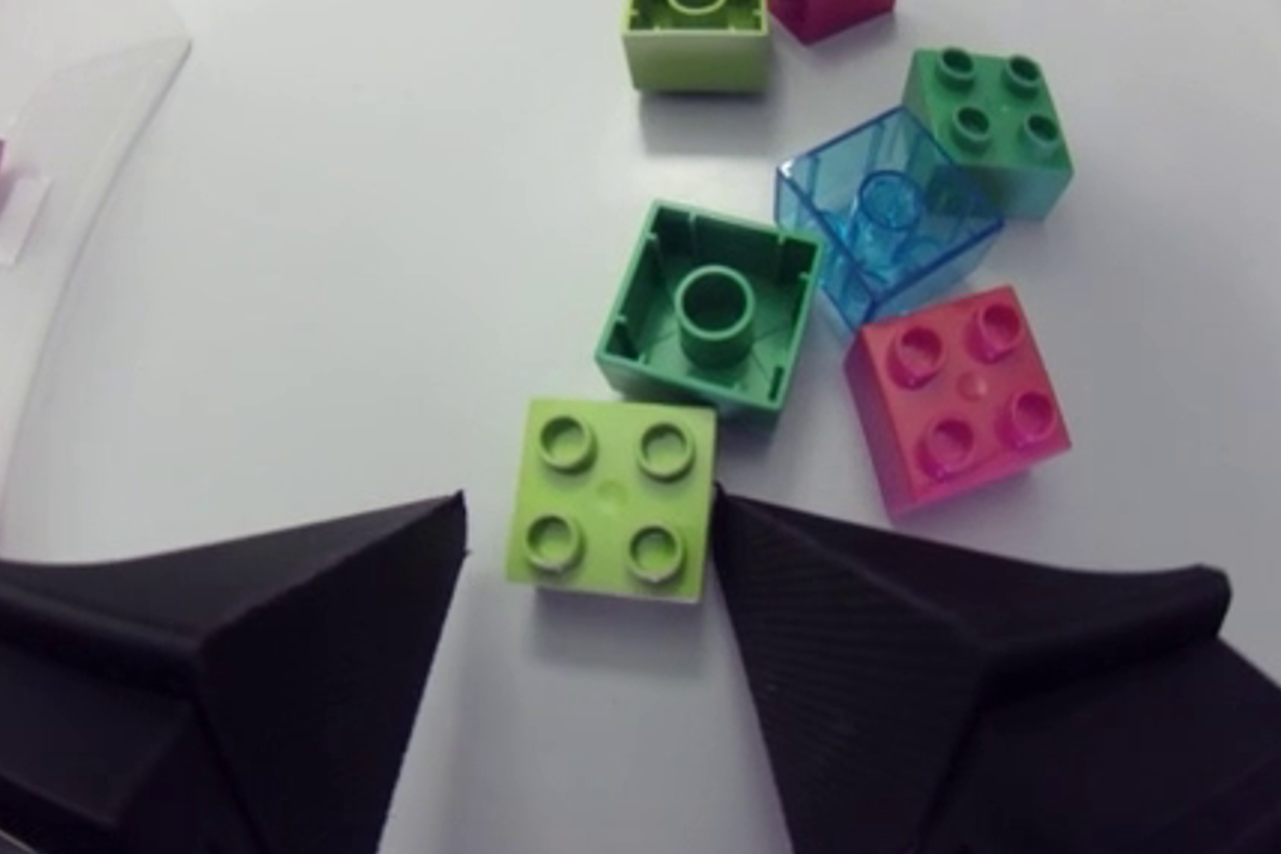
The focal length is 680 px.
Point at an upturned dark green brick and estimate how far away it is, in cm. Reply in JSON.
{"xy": [712, 306], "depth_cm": 11.9}
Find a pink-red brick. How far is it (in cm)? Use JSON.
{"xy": [965, 398], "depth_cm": 9.9}
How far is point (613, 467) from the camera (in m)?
0.104
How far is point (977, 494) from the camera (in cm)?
10.9
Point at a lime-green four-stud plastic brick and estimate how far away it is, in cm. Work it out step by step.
Pixel: (616, 485)
Edges: (602, 596), (621, 400)
Size in the image = √((621 − 602)² + (596 − 400)²) = 197 px
Real size ≈ 3.1 cm
Depth = focal length × real size ÷ size in the image = 680 × 3.1 ÷ 197 = 10.7 cm
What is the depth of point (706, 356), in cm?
11.3
